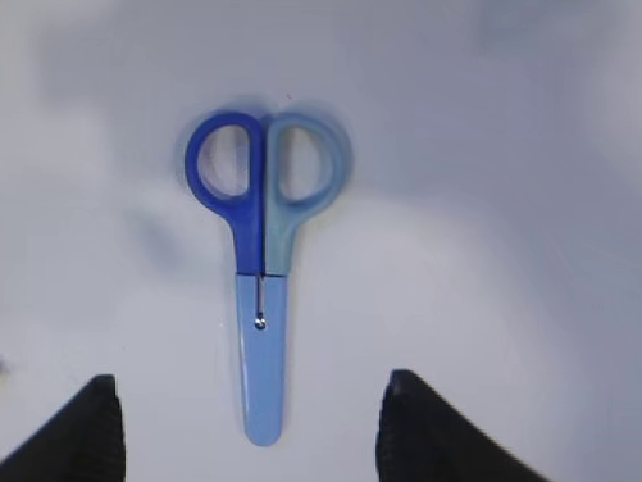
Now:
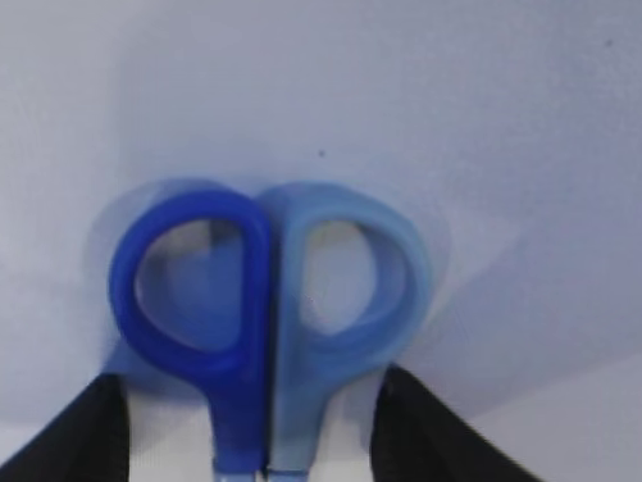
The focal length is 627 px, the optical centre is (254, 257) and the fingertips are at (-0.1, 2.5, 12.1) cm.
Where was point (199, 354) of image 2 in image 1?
[228, 199]
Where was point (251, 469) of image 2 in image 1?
[255, 274]
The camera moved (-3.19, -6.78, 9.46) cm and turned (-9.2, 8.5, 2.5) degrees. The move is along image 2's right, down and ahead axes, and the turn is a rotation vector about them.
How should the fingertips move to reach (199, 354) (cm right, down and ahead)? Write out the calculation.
In image 1: (228, 199)
Lens distortion: small
Without the rotation = (228, 199) rotated by (9.2, -8.5, -2.5) degrees = (126, 96)
Shift in y = 96 - 354 = -258 px
Pixels from centre = 96 - 257 = -161 px
Depth = (focal length * move down - pixels from centre * move ahead) / shift = (627 * (-6.78) - (-161) * 9.46) / (-258) = (-4251.06 - (-1523.06)) / (-258) = -2728 / (-258) = 10.6 cm
Right of the camera = (x - centre x) * depth / focal length = (199 - 254) * 10.6 / 627 = -0.9 cm
Down from the camera = (y - centre y) * depth / focal length = (354 - 257) * 10.6 / 627 = 1.6 cm
Offset = (right, down, depth) - fingertips = (-0.9, 1.6, 10.6) - (-0.1, 2.5, 12.1) = (-0.8, -0.9, -1.5) cm
Would the fingertips close on that exact spot? maybe
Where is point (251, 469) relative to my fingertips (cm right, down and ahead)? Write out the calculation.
In image 1: (255, 274)
Lens distortion: small
Without the rotation = (255, 274) rotated by (9.2, -8.5, -2.5) degrees = (159, 174)
Shift in y = 174 - 469 = -295 px
Pixels from centre = 174 - 257 = -83 px
Depth = (focal length * move down - pixels from centre * move ahead) / shift = (627 * (-6.78) - (-83) * 9.46) / (-295) = (-4251.06 - (-785.18)) / (-295) = -3465.88 / (-295) = 11.7 cm
Right of the camera = (x - centre x) * depth / focal length = (251 - 254) * 11.7 / 627 = -0.1 cm
Down from the camera = (y - centre y) * depth / focal length = (469 - 257) * 11.7 / 627 = 4.0 cm
Offset = (right, down, depth) - fingertips = (-0.1, 4.0, 11.7) - (-0.1, 2.5, 12.1) = (0.0, 1.5, -0.4) cm
Would the fingertips close on that exact spot? maybe
